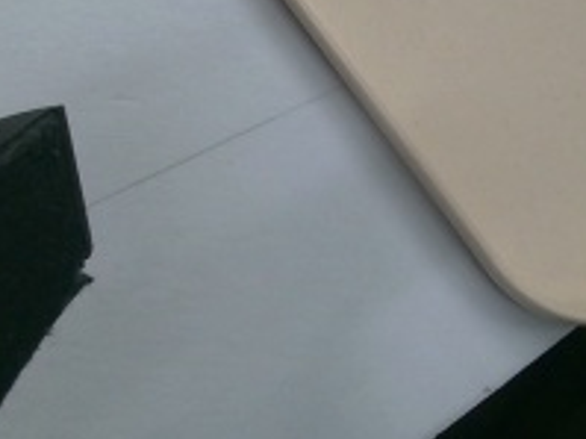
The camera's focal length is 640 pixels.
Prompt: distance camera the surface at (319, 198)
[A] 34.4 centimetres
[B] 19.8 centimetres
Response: [B] 19.8 centimetres

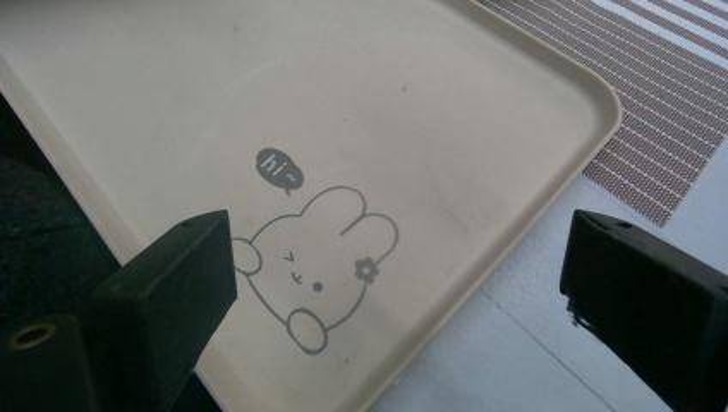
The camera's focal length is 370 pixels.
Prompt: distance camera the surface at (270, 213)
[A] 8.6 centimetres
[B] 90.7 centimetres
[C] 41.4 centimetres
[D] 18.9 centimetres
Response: [D] 18.9 centimetres

